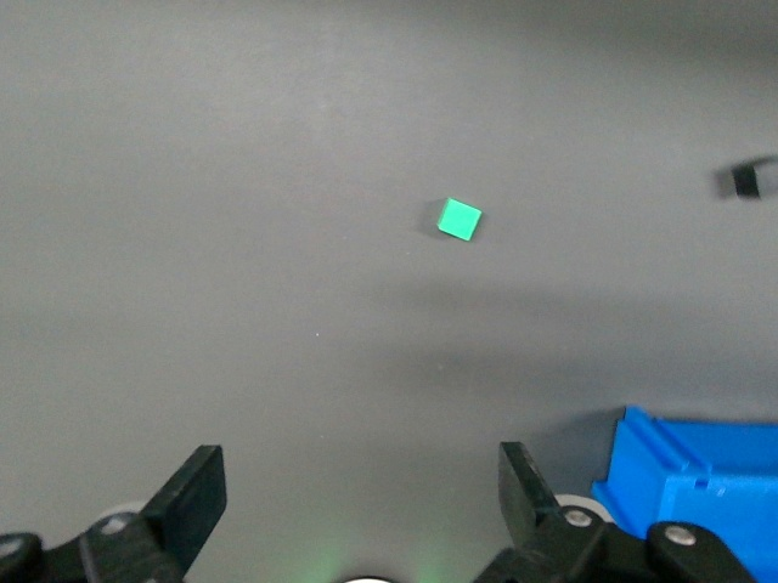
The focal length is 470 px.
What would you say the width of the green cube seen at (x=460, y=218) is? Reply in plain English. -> About 0.040 meters, judging by the image.
